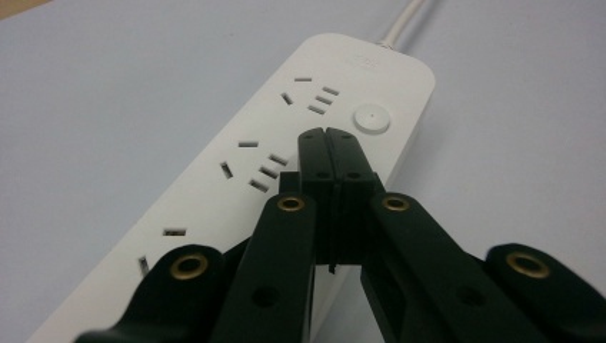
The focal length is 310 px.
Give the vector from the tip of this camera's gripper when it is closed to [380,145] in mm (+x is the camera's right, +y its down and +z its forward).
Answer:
(20, -12, 9)

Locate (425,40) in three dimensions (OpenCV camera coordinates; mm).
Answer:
(82, -88, 207)

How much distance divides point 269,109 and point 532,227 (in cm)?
12.4

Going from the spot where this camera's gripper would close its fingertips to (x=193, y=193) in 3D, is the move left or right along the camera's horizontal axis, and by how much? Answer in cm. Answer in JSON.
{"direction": "left", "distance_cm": 4.9}

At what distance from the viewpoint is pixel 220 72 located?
196 millimetres

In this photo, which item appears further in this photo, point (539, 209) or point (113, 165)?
point (113, 165)

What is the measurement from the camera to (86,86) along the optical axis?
19.5 cm

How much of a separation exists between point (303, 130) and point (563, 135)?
5.49 inches

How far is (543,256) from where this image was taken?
0.062 meters

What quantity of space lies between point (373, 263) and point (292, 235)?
0.026 metres

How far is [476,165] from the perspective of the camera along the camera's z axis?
15.2 cm

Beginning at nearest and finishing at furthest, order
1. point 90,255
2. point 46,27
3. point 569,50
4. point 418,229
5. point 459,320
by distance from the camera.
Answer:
point 459,320, point 418,229, point 90,255, point 569,50, point 46,27

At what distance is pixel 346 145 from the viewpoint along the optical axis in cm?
9.8

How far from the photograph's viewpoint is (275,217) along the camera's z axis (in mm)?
71

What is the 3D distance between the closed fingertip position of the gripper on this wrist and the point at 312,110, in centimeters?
3.6

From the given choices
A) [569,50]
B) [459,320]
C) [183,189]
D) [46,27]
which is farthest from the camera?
[46,27]

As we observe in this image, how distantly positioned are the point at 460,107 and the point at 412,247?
13.8 centimetres

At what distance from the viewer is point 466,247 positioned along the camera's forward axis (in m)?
0.129

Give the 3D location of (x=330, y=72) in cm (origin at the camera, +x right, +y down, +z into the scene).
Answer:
(1.3, -4.6, 14.3)

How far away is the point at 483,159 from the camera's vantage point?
0.503 feet

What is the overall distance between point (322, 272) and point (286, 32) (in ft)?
0.592

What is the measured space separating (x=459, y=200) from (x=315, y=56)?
0.314ft

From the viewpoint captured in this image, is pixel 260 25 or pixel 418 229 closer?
pixel 418 229

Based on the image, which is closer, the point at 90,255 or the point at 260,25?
the point at 90,255

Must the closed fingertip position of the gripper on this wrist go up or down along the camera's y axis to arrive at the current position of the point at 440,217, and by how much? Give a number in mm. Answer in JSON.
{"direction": "down", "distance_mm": 19}

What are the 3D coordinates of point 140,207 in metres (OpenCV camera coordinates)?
(-0.077, 0.017, 0.146)

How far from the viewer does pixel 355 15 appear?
22.4cm
